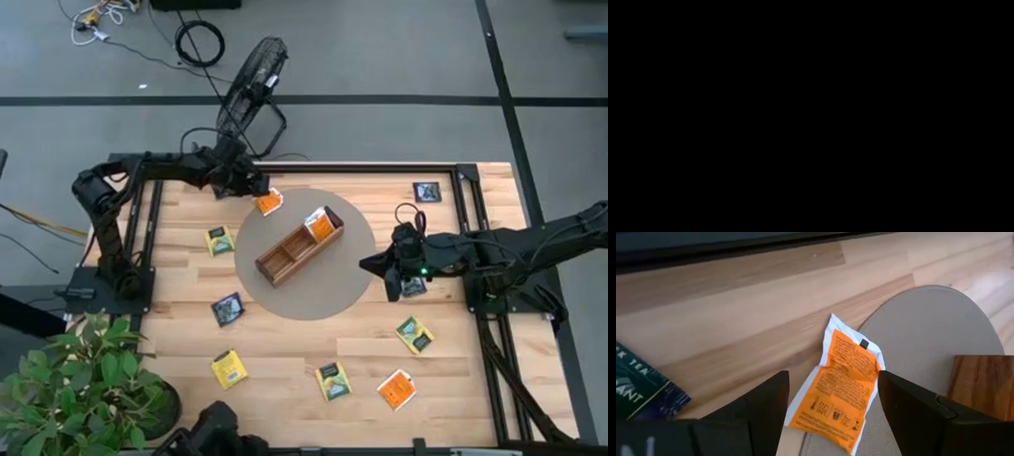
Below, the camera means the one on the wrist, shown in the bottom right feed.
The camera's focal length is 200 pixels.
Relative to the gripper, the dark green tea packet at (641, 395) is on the left.
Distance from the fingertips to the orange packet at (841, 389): 2.2 centimeters.
